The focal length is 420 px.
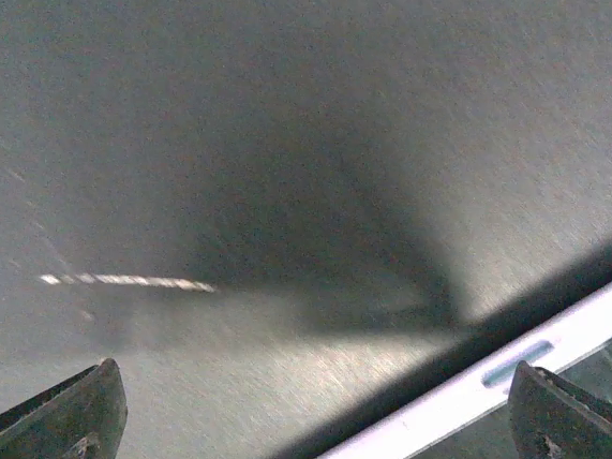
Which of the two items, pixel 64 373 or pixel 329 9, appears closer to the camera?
pixel 329 9

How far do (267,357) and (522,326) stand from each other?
0.068 metres

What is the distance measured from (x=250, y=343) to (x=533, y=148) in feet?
0.276

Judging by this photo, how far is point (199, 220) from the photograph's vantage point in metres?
0.101

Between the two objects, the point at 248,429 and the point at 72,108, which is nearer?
the point at 72,108

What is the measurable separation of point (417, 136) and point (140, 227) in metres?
0.068

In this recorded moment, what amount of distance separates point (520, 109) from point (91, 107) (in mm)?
96

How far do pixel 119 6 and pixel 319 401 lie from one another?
10.6cm

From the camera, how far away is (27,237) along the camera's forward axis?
10.2cm

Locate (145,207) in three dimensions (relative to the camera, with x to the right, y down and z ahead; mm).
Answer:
(-38, -5, 100)

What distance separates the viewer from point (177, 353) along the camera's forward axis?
11.0 centimetres

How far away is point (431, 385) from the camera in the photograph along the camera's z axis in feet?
0.370

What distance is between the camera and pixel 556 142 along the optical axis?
97 mm

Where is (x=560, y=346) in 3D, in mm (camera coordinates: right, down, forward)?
(61, 28, 97)

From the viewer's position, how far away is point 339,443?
11.7 centimetres

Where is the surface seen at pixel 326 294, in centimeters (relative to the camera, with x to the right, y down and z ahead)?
(0.5, 1.6, 10.6)

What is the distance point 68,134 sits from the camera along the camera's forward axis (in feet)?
0.314

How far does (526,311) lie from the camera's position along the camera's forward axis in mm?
108

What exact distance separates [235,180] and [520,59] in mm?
69

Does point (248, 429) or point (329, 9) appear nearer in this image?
point (329, 9)

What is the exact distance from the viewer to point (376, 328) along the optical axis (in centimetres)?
10.9
